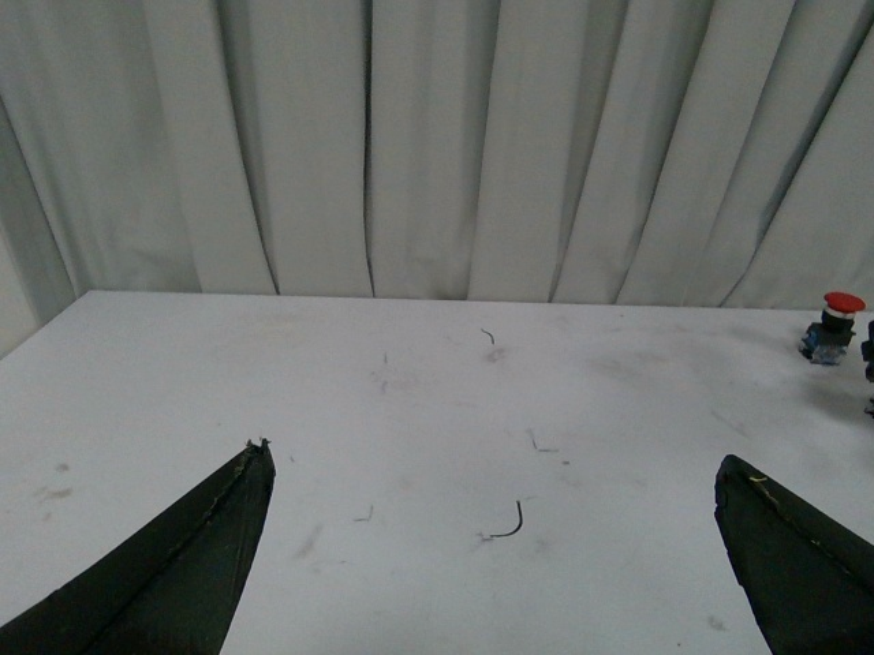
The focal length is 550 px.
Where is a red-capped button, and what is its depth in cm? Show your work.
Pixel: (844, 303)
Opposite edges: (828, 302), (865, 302)
Apparent span = 865 - 828 = 37 px
Physical span ≈ 3.8 cm
Depth = focal length · physical span / apparent span = 550 · 3.8 / 37 = 56.5 cm
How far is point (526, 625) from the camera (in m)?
0.336
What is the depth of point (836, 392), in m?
0.562
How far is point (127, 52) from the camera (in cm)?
52.1
